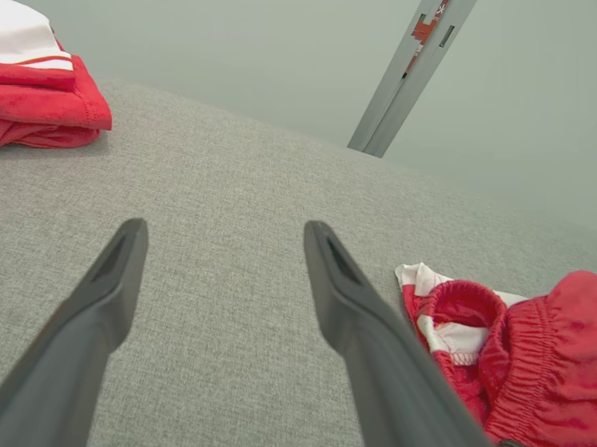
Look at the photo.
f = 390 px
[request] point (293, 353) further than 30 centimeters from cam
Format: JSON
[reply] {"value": false}
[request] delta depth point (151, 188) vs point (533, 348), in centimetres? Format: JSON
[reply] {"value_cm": 4.9}
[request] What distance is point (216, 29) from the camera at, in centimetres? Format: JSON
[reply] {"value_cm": 65.2}
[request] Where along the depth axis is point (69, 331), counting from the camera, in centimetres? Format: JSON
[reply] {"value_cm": 6.4}
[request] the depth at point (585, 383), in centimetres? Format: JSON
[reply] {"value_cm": 21.7}
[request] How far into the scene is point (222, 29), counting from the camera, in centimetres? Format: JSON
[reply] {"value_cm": 65.3}
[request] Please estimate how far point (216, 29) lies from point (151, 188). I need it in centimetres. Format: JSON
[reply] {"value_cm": 49.8}
